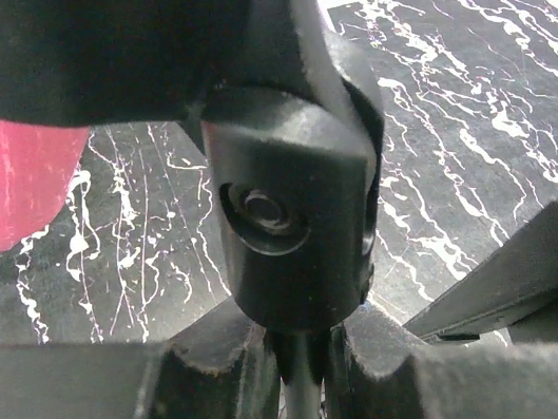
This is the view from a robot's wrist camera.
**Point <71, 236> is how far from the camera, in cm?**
40.1 cm

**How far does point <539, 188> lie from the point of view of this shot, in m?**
0.424 m

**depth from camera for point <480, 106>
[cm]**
49.6 cm

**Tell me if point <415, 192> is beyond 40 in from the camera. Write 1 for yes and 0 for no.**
0

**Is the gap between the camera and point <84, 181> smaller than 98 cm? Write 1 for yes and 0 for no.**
1

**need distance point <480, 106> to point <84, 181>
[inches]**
16.6 in

